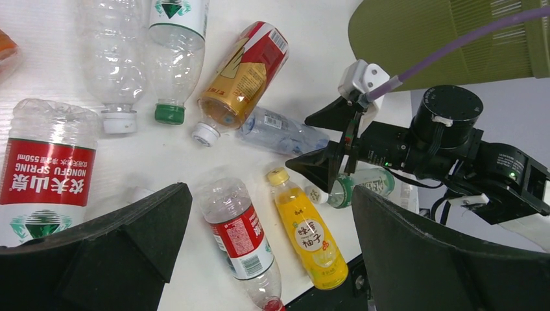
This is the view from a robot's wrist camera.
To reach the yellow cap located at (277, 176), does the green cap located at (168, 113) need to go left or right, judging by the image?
right
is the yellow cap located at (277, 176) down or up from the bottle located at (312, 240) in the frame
up
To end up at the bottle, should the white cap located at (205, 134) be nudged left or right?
right
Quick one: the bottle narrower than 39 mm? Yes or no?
No
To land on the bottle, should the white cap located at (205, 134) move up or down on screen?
down
